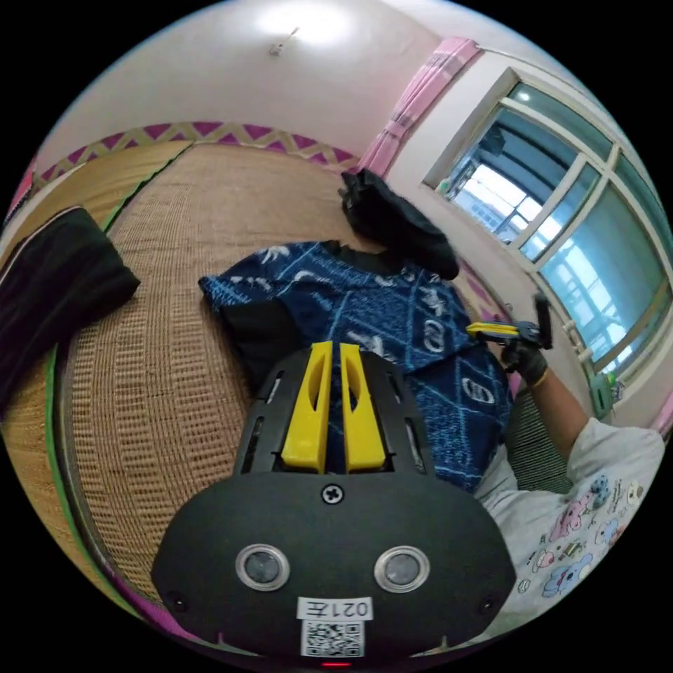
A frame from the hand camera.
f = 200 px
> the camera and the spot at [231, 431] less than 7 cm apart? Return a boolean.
false
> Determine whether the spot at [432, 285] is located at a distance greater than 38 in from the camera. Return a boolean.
false
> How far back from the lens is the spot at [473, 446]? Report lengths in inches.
10 in from the camera.
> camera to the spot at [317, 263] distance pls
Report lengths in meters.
About 0.33 m from the camera.
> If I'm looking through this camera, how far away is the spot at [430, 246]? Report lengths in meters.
Looks like 0.51 m.
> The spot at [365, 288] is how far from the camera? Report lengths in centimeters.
Close to 34 cm.
